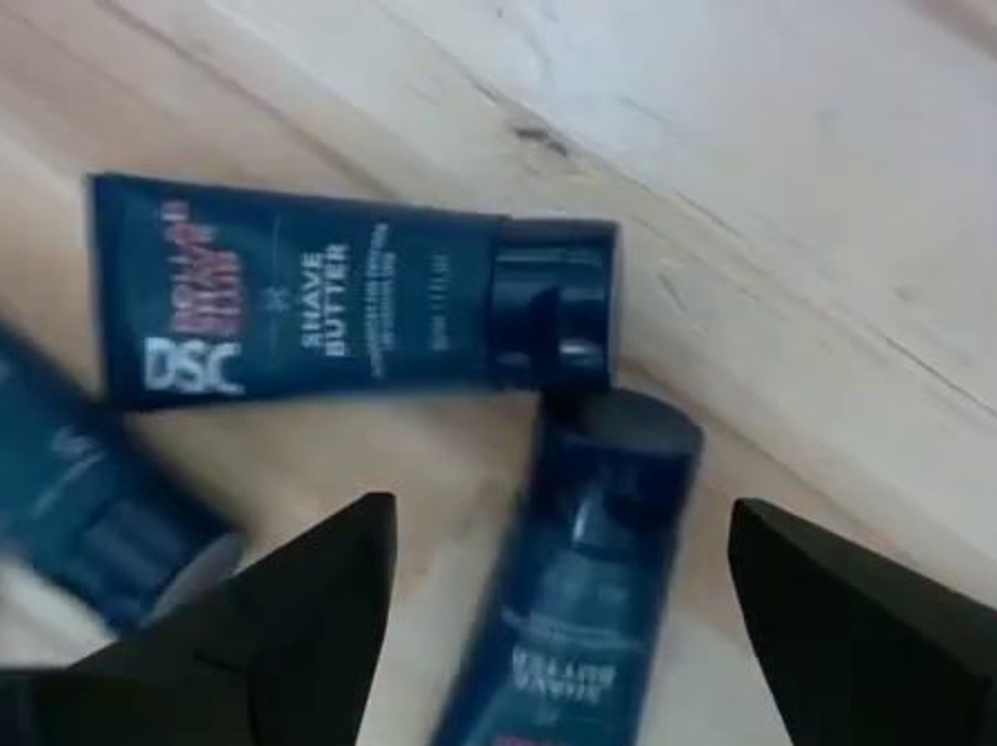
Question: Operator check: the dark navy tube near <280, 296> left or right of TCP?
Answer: Left

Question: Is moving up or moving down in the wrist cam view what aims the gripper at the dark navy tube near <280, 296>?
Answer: Up

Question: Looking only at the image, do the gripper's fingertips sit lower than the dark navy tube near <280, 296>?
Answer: Yes

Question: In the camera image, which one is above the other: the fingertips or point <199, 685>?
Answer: The fingertips

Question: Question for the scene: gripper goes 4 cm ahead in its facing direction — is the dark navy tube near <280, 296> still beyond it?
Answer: No

